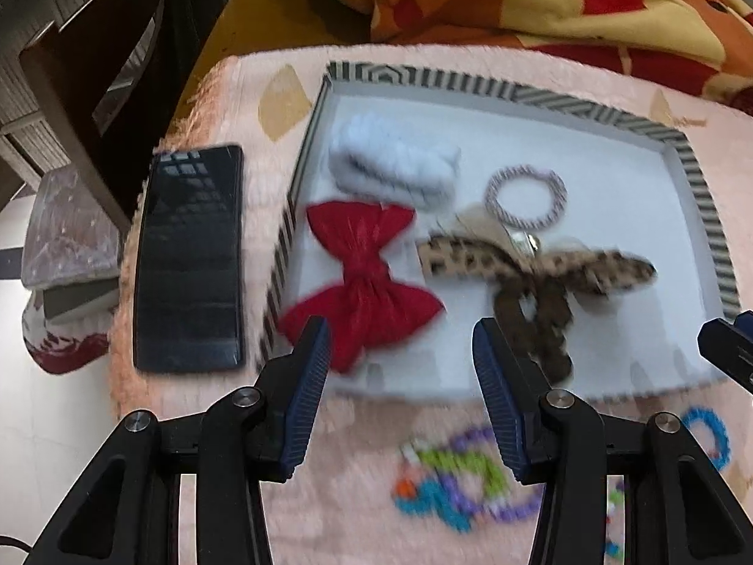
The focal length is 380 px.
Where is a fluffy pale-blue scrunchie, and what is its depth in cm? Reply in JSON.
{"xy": [396, 169], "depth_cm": 22.3}
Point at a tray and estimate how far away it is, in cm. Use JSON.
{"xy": [705, 205], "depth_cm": 24.5}
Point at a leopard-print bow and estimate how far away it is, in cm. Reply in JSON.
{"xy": [534, 267], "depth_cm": 21.4}
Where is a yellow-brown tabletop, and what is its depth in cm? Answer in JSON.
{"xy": [259, 10], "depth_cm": 36.0}
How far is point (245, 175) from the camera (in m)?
0.247
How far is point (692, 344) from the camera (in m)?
0.218
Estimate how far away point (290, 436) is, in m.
0.069
